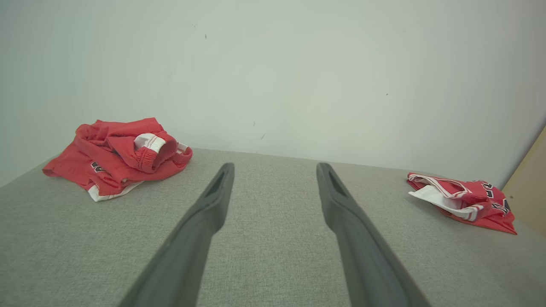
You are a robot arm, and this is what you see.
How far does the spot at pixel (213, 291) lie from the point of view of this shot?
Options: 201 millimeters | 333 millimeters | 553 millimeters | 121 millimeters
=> 201 millimeters
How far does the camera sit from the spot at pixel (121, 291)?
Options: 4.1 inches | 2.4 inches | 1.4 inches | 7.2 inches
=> 7.2 inches
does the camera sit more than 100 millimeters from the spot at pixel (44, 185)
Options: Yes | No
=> Yes
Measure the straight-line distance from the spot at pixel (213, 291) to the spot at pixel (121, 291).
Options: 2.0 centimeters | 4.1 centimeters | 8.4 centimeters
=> 8.4 centimeters
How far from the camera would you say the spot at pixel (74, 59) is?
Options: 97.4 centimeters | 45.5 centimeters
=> 45.5 centimeters
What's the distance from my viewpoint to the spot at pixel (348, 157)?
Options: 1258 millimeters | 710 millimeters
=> 710 millimeters
